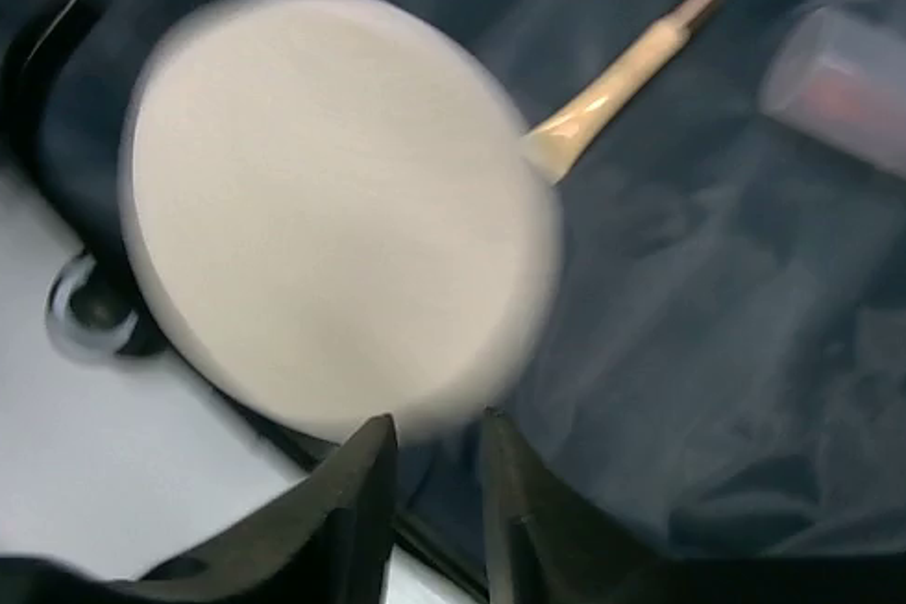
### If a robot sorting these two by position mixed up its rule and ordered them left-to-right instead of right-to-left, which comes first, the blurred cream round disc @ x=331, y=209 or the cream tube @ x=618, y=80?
the blurred cream round disc

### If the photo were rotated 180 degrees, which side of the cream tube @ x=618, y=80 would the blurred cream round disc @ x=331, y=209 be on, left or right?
right

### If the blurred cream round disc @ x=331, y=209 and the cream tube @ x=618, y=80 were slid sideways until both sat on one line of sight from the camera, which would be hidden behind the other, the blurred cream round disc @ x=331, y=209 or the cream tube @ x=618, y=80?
the cream tube

